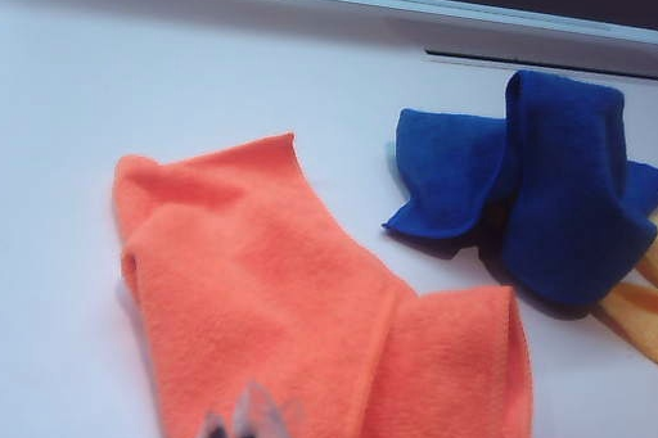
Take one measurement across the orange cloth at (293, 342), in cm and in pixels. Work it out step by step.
Real span ~ 14.7 cm
Endpoints: (151, 358), (518, 318)
Apparent span = sqrt((518 - 151)**2 + (358 - 318)**2) = 369 px
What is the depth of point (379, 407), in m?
0.22
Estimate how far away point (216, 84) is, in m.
0.47
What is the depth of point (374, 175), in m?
0.41
